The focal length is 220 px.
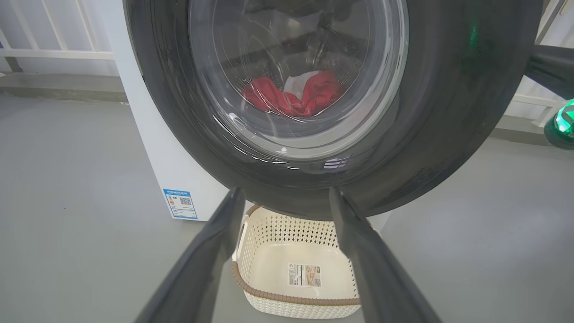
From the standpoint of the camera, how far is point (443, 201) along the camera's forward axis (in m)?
0.728

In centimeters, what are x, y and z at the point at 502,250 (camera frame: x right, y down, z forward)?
(60.9, 26.9, 57.9)

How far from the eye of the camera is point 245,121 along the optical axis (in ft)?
1.350

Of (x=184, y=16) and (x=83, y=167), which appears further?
(x=83, y=167)

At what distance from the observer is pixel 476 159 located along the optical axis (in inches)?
37.17

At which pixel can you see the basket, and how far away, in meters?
(269, 251), 0.537 meters

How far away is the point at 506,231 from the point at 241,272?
2.611 ft

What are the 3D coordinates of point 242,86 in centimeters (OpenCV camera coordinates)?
(-9.2, -14.3, 45.1)

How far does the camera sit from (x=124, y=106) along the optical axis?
1062 mm

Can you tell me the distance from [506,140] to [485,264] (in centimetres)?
91.2

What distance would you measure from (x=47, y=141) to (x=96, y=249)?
2.127ft

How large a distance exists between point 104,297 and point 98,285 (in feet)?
0.109

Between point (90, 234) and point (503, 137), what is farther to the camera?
point (503, 137)

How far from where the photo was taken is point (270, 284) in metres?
0.475

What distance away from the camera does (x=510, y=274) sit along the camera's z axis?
52.3 cm

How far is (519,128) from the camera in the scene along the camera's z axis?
1060mm

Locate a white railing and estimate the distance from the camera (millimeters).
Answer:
[66,54], 992 millimeters

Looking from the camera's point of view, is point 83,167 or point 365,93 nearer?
point 365,93

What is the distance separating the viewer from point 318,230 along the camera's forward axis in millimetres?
537
